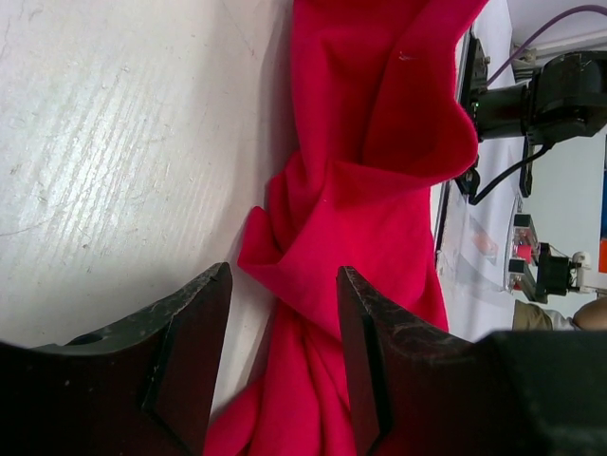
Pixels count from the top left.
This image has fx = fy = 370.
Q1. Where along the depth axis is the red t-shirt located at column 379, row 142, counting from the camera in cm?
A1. 20.1

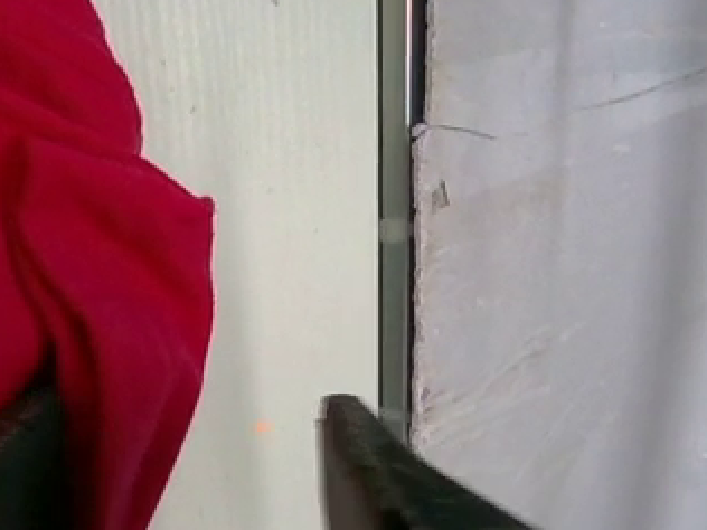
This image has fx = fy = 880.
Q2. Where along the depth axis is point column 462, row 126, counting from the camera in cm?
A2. 29.6

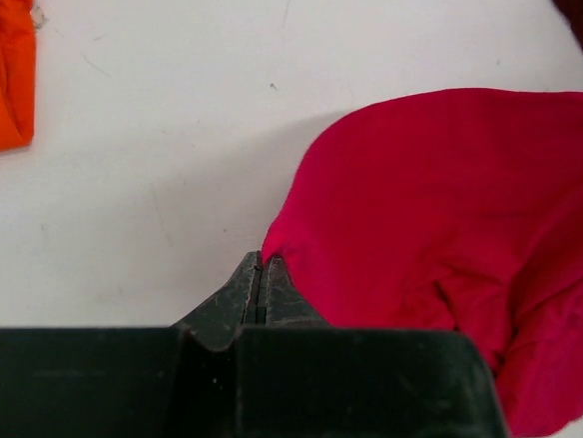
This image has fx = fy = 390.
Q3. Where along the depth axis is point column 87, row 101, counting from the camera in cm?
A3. 39.8

